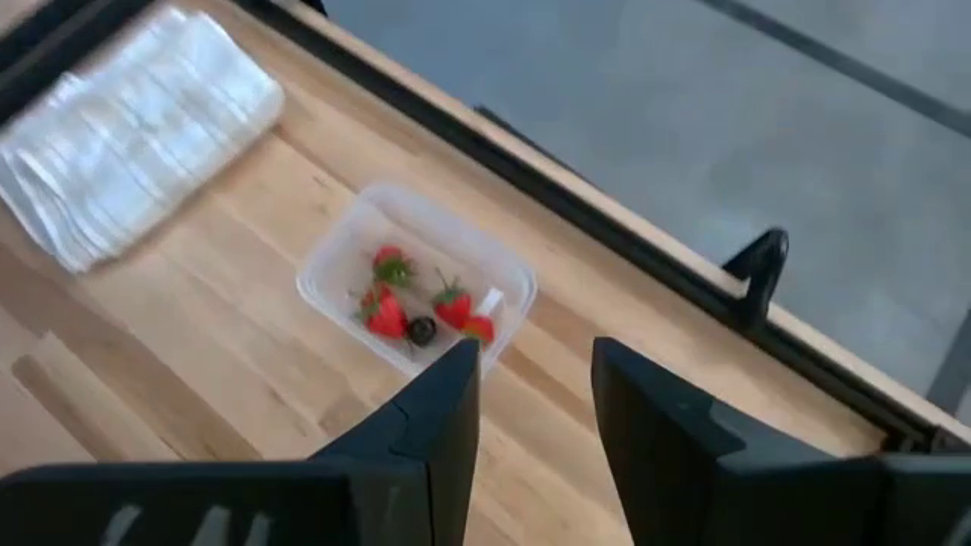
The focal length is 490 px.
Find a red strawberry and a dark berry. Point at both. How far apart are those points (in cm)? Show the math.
Red strawberry: pixel (452, 301), depth ≈ 43.2 cm
Dark berry: pixel (422, 328), depth ≈ 42.9 cm
Gap across the image ≈ 3.5 cm
Depth gap = 43.2 - 42.9 = 0.3 cm
Distance = √(gap across the image² + depth gap²) = √(3.5² + 0.3²) = 3.5 cm
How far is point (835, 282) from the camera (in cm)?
132.9
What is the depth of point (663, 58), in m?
1.623
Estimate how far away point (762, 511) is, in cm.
5.0
